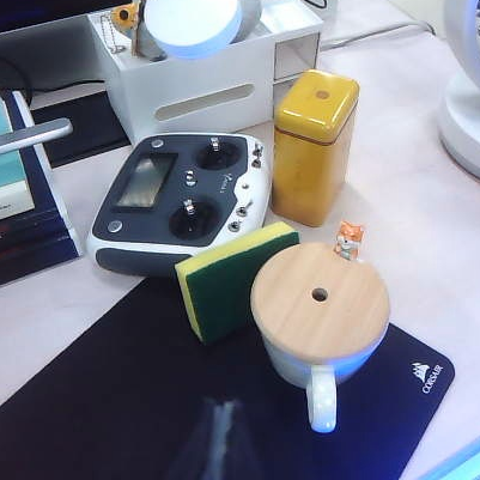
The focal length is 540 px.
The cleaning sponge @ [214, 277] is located 0.34 metres from the end effector's fingertips.
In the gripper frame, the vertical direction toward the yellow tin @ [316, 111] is down.
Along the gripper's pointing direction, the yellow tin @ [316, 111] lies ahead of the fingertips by 0.39 metres.
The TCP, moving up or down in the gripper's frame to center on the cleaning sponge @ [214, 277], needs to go 0.19 metres down.
